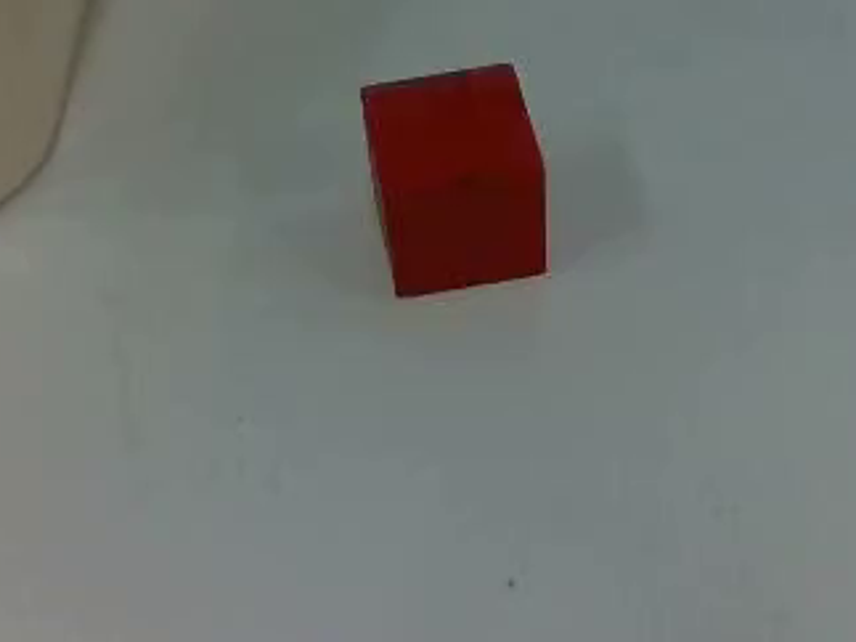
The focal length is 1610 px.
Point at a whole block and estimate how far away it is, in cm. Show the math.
Pixel: (454, 179)
Opposite edges: (442, 75), (477, 285)
Apparent size = sqrt((477 - 442)^2 + (285 - 75)^2) = 213 px
Physical size ≈ 6.6 cm
Distance from the camera = focal length * physical size / apparent size = 1610 * 6.6 / 213 = 49.9 cm
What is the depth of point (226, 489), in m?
0.462
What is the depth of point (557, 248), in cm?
51.7
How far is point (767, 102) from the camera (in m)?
0.556
